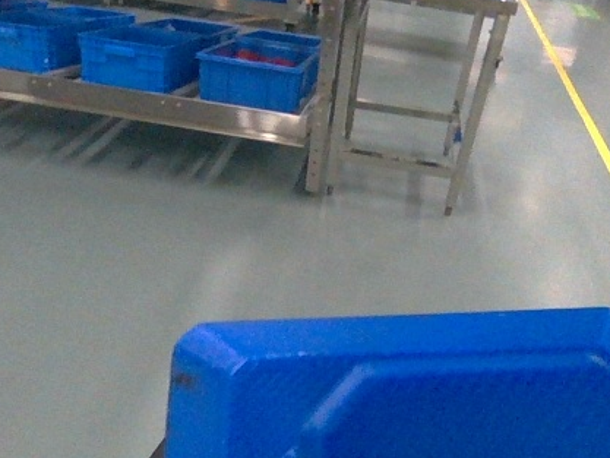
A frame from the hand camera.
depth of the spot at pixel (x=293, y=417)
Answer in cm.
Somewhere near 7.1 cm.
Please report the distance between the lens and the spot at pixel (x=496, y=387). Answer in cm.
The spot at pixel (x=496, y=387) sits about 5.7 cm away.
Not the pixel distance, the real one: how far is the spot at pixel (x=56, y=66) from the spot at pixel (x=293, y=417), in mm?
About 2416 mm apart.
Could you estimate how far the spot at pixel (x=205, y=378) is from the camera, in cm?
I'd estimate 7.2 cm.
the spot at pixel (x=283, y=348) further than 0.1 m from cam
No
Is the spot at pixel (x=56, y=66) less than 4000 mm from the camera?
Yes
